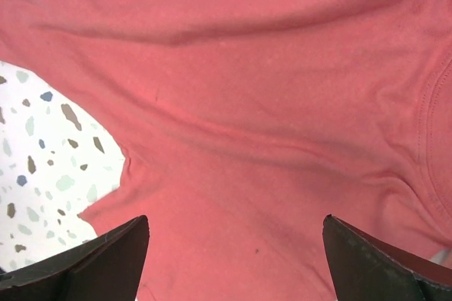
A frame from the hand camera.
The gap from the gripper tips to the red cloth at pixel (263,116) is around 0.108 m.
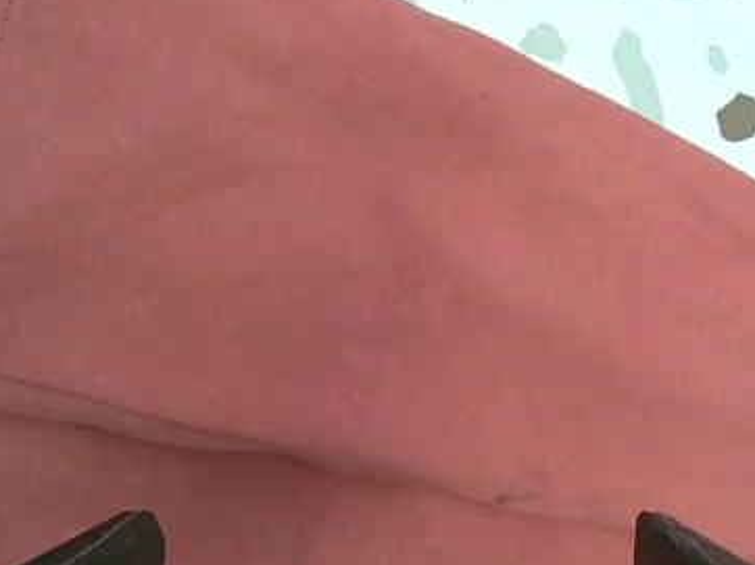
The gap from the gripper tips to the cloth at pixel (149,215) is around 0.105 m.
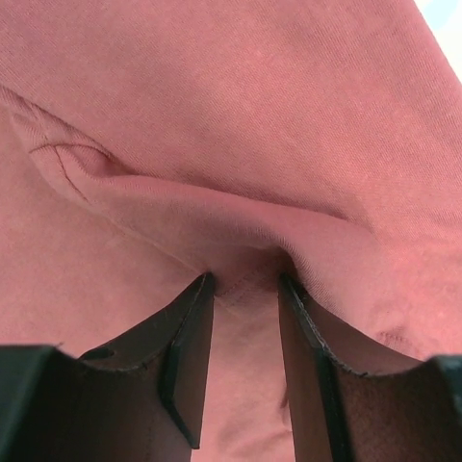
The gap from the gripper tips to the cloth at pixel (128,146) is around 0.066 m.
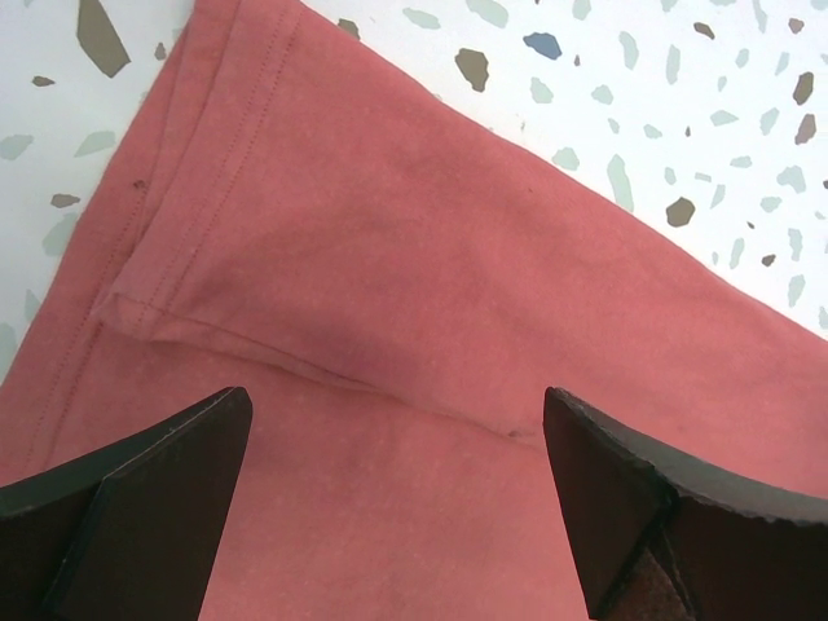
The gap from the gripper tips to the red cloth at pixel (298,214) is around 0.095 m.
